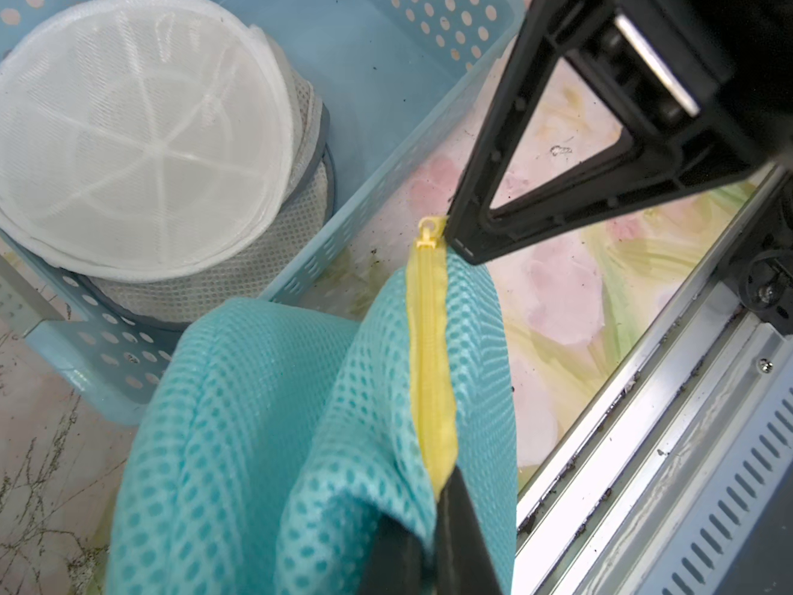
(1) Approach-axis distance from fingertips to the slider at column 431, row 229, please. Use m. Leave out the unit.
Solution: 0.068
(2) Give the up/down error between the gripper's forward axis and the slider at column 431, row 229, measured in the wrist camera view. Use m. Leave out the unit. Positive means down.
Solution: -0.034
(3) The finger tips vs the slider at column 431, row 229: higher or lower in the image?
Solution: lower
